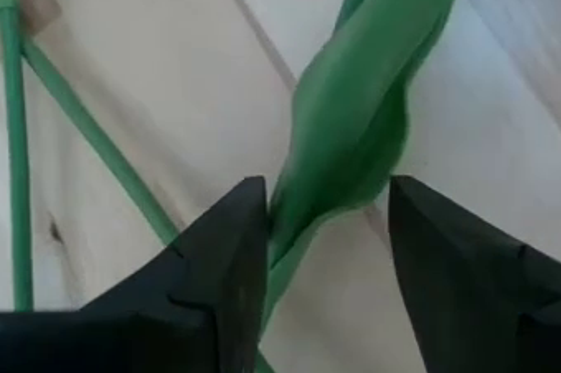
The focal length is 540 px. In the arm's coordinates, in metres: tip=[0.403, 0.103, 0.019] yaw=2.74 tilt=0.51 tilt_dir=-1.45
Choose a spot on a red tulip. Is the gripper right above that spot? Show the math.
Red tulip: at (370, 93)
Going straight down, the gripper lands at: (331, 200)
Error right in the picture ≈ 0.008 m
Error up in the picture ≈ 0.022 m
Picture right, in the arm's axes = (cos(yaw), sin(yaw)) = (cos(2.74), sin(2.74)) = (-0.920, 0.391)
Picture up, in the arm's axes = (-sin(yaw), cos(yaw)) = (-0.391, -0.920)
Move = error right × picture right + error up × picture up = 0.008 × (-0.920, 0.391) + 0.022 × (-0.391, -0.920) = (-0.016, -0.017) m
Target = tip + move = (0.403, 0.103) + (-0.016, -0.017) = (0.387, 0.086) m
Distance to move = √((-0.016)² + (-0.017)²) = 0.023 m
Lined up (within 0.02 m)? 0.023 ≥ 0.02, so no
